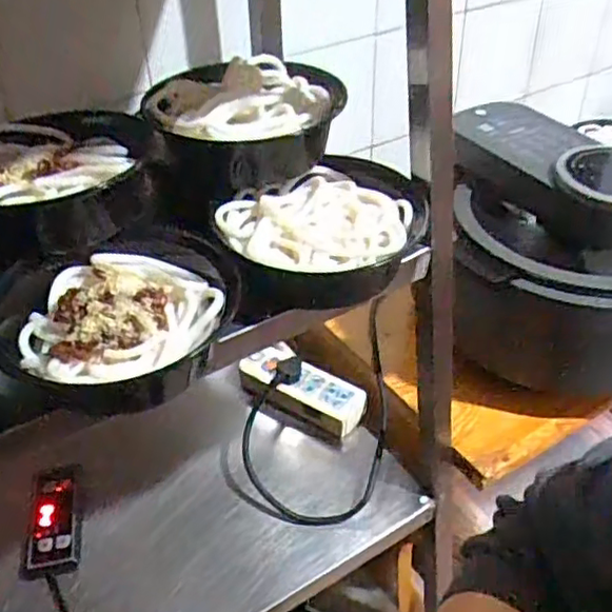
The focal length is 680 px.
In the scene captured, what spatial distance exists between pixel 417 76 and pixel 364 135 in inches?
23.14

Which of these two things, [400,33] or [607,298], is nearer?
[607,298]

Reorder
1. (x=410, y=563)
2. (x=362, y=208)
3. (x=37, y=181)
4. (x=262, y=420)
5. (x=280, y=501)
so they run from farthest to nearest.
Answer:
(x=410, y=563) → (x=262, y=420) → (x=280, y=501) → (x=362, y=208) → (x=37, y=181)

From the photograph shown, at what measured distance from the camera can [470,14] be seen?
3.285 ft

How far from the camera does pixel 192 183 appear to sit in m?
0.563

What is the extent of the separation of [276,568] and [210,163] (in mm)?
419

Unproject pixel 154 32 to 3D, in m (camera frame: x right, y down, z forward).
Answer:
(-0.163, -0.294, 0.738)

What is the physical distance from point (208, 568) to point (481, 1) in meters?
0.843

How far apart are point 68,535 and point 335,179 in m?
0.462

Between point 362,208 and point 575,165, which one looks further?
point 575,165

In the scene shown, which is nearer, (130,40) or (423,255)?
(423,255)

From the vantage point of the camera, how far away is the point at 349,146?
1275 millimetres

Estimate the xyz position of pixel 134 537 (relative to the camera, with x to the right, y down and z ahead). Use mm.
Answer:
(-184, 249, 719)

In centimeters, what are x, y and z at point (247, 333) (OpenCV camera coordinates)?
(-4.5, 2.1, 51.4)

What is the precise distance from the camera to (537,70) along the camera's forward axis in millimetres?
1152

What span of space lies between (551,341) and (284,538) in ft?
1.147

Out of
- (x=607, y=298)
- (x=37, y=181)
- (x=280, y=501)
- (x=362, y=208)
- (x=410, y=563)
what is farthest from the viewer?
(x=410, y=563)

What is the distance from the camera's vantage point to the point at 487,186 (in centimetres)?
75.9

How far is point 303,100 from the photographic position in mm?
593

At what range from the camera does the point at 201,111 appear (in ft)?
1.838

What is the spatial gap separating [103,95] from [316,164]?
296mm

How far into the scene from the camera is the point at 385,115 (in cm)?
119.4

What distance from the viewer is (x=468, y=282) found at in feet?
2.217
